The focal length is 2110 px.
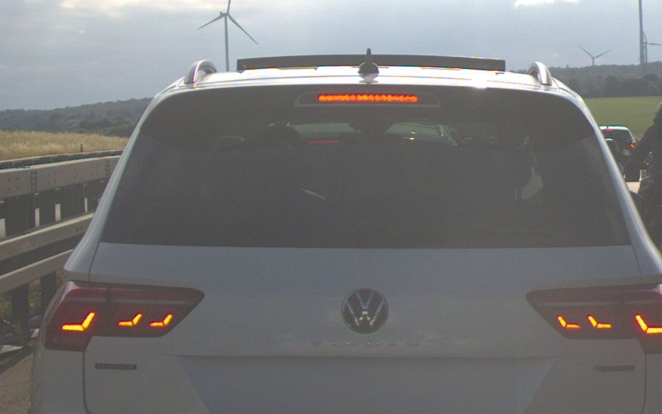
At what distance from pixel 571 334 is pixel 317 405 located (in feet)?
2.07

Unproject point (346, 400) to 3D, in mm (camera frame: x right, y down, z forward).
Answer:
(38, 465, 5112)

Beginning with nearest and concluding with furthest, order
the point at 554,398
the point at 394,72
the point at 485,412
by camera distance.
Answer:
1. the point at 554,398
2. the point at 485,412
3. the point at 394,72

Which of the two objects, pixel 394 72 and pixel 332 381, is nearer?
pixel 332 381

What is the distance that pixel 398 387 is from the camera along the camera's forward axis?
515 centimetres

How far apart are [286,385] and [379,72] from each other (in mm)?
1756

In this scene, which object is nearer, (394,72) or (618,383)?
(618,383)

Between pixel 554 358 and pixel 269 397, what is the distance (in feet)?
2.24

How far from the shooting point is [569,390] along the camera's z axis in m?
5.01

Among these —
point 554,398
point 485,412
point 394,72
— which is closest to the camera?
point 554,398

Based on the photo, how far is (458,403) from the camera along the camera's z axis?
5.14 meters

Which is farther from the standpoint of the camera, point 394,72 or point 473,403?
point 394,72

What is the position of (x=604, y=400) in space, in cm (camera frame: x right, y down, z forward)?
(65, 46, 505)

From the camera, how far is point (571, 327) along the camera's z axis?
5.05 metres

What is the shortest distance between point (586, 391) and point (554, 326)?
0.18m

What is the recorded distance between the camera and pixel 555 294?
5046mm

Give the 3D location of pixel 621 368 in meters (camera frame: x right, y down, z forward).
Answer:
(0.70, 0.38, 5.04)

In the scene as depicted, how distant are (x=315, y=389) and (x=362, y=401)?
121 millimetres

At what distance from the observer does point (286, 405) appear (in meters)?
5.04

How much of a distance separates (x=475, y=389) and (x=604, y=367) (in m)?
0.31

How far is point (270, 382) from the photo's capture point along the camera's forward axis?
507cm

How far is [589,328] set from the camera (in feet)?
16.7

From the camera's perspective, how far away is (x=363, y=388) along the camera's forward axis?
16.6 ft
